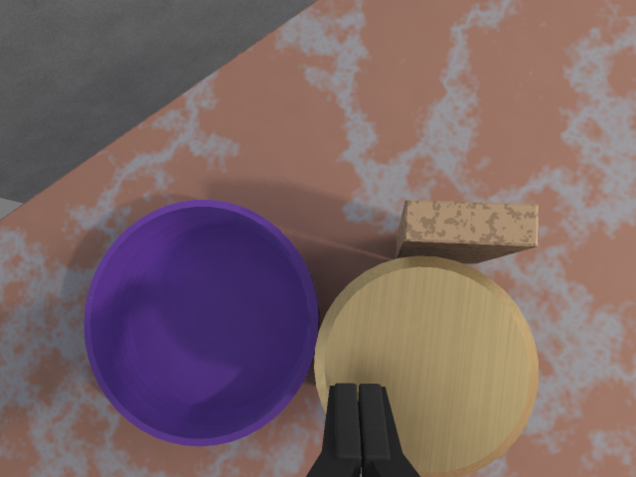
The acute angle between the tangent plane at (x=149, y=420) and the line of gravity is 6°.
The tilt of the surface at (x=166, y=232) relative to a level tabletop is 76°.
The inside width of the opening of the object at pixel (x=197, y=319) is 5 inches.
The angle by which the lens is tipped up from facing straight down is 9°.
